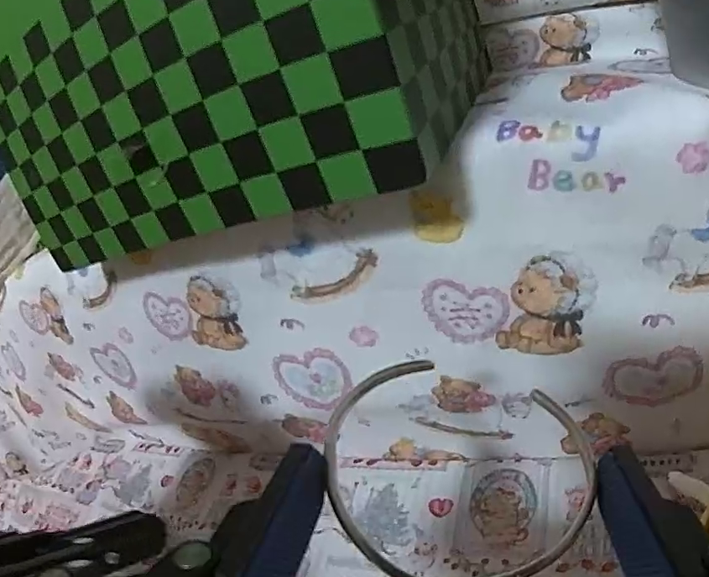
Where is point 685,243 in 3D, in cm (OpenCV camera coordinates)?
(9.5, -1.5, 12.7)

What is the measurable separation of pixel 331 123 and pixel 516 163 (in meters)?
0.053

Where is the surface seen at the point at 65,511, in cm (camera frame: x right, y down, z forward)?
(-20.7, 14.4, 28.9)

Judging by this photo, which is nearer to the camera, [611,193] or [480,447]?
[611,193]

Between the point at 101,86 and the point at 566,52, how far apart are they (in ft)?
0.619

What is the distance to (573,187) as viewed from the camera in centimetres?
13.2

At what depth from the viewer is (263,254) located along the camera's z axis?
0.183 meters

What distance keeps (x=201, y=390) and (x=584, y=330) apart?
17.8 cm

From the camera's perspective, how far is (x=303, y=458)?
0.365 feet

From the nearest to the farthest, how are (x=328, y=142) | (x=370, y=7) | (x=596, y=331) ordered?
(x=370, y=7)
(x=328, y=142)
(x=596, y=331)

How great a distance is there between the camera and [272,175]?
137mm

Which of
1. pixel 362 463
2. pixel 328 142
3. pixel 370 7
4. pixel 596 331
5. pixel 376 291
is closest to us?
pixel 370 7

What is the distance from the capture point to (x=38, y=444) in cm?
38.5

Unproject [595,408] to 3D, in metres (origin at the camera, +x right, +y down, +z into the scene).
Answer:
(0.088, 0.045, 0.172)

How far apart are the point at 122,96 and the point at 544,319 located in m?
0.150

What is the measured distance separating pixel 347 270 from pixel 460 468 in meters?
0.103

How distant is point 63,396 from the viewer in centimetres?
32.2

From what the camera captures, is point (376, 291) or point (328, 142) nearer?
point (328, 142)

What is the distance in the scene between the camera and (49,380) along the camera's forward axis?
0.314m

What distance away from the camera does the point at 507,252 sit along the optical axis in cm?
14.9

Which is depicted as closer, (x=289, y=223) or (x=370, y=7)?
(x=370, y=7)

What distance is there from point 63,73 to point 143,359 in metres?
0.150

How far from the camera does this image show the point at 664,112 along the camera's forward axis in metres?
0.117
